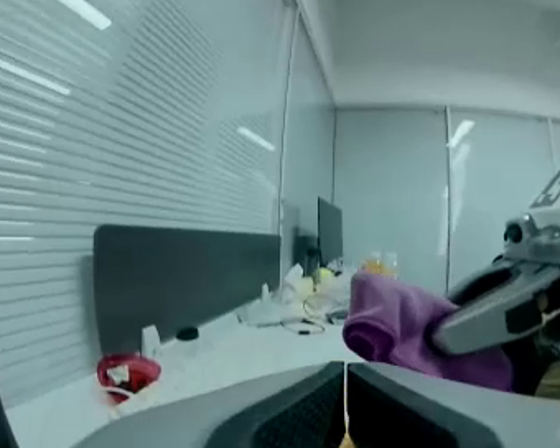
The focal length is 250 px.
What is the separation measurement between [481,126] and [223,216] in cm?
258.0

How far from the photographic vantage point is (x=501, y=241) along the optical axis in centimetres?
178.5

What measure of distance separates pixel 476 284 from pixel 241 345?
0.431 m

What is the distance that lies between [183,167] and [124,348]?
0.448 meters

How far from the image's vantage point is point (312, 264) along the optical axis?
1.140 meters

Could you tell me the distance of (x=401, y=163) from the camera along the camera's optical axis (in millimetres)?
2170

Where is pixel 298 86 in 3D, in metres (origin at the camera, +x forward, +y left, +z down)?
(1.413, -0.084, -0.822)

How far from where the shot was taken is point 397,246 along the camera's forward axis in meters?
2.146

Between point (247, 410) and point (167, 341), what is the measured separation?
0.560 meters

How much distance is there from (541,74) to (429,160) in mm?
1777

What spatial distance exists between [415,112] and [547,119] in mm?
1530

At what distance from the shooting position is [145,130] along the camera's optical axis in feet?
1.798

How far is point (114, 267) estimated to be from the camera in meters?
0.424

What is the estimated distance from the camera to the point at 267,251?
3.257ft

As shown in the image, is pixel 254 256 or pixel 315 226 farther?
pixel 315 226

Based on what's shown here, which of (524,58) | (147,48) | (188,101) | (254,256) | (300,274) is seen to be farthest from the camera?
(524,58)

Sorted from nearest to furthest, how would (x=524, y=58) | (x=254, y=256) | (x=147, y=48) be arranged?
(x=147, y=48) → (x=254, y=256) → (x=524, y=58)

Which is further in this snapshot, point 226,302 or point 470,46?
point 470,46

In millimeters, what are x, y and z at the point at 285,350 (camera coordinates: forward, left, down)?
(494, -4, 266)

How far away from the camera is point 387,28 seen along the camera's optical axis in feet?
7.061

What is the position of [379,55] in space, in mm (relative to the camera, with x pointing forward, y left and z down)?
(2188, -927, -1777)

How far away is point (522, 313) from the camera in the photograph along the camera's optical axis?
102 mm

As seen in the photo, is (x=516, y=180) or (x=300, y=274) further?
(x=516, y=180)
